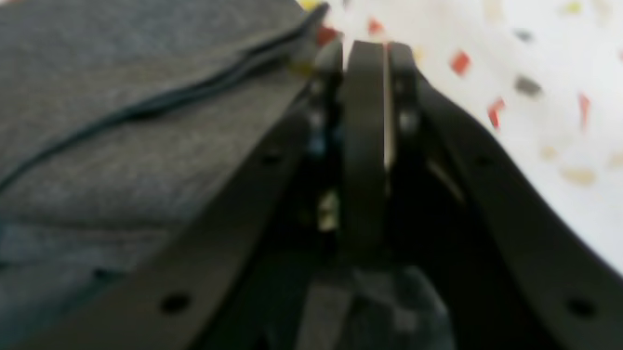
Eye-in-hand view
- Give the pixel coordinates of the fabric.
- (41,97)
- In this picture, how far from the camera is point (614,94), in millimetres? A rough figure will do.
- Approximately 172 millimeters.
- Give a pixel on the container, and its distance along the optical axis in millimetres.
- This photo doesn't show any container.
